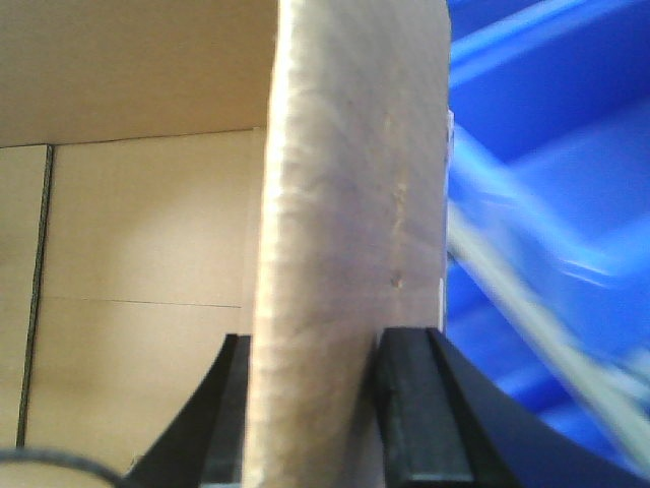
range offset the surface at (596, 188) behind the surface at (298, 253) ... 59.9 cm
camera-to-surface at (385, 235) distance ... 11.8 cm
more distant: the surface at (181, 68) or the surface at (25, 283) ... The surface at (25, 283)
